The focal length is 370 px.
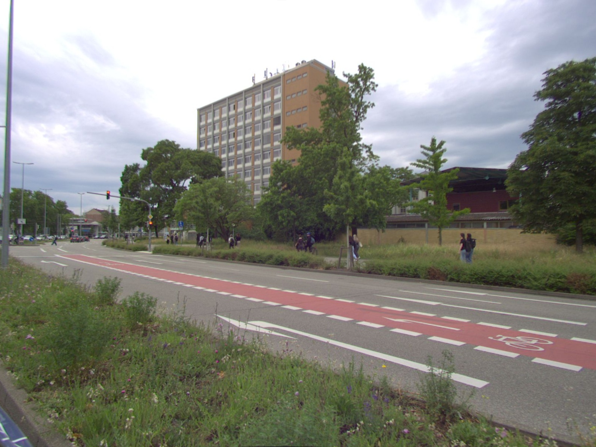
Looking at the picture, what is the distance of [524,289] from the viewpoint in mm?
12091

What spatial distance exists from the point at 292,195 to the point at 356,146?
6.91 metres

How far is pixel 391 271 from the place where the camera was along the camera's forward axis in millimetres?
16103

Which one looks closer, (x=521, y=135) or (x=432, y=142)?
(x=521, y=135)

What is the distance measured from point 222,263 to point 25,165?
48.7 m

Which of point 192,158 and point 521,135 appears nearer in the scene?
point 521,135

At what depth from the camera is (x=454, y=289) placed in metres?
12.6

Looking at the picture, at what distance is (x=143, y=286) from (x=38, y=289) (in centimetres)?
320

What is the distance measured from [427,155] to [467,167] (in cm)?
2602

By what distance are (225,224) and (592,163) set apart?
1449 inches

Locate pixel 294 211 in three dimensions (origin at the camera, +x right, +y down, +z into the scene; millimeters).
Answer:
(-363, -993, 30866)

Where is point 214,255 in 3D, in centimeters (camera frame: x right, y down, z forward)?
(-608, 226, 2673)

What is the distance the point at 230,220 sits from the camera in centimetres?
4020

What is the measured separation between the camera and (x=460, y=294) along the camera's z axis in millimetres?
11342

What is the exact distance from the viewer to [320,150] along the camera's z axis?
34626mm

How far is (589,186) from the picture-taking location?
64.1 ft

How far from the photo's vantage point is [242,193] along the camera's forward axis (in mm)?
44752

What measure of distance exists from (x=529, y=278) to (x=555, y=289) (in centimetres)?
77

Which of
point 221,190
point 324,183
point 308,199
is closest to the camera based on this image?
point 324,183

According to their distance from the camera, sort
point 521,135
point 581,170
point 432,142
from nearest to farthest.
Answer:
point 581,170 → point 521,135 → point 432,142

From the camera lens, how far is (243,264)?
23287mm

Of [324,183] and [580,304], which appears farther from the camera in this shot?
[324,183]

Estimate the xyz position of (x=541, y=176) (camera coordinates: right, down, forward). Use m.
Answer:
(14.15, -2.64, 22.22)
